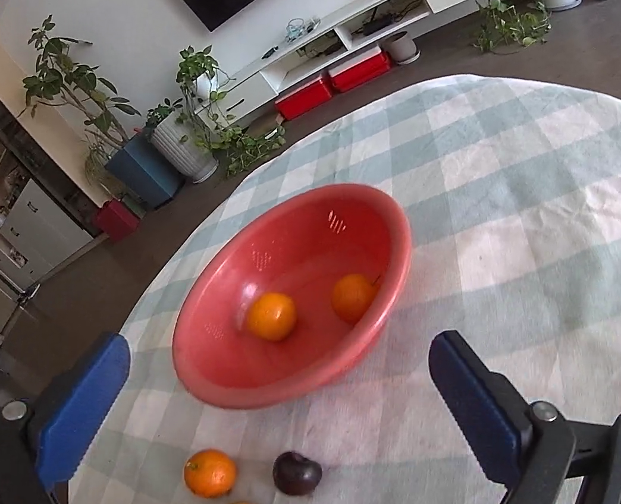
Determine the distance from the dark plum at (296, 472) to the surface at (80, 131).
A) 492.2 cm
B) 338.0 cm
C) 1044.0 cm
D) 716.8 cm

B

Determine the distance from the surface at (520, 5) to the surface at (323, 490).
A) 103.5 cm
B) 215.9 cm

B

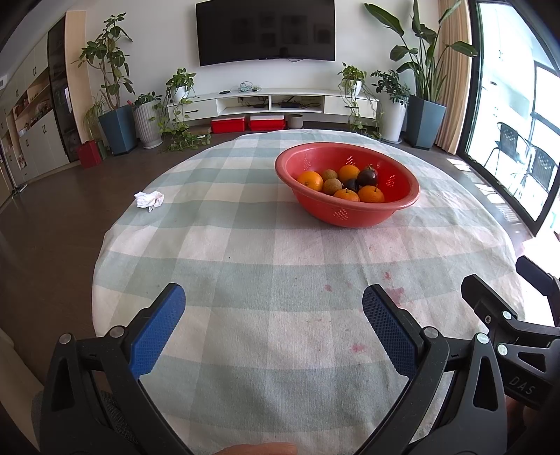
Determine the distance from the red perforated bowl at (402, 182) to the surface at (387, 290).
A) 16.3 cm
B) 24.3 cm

A

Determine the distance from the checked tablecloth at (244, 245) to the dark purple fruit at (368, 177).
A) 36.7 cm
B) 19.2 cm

B

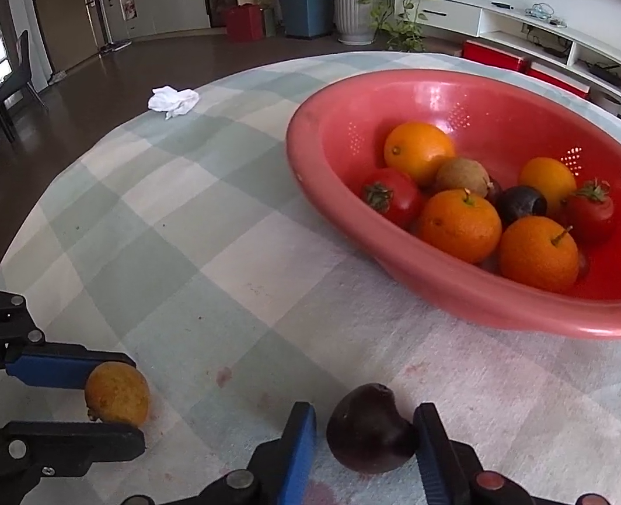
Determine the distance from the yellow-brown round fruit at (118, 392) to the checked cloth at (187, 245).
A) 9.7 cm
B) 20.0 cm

A

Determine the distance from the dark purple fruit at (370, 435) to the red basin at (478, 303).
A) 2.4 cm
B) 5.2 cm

B

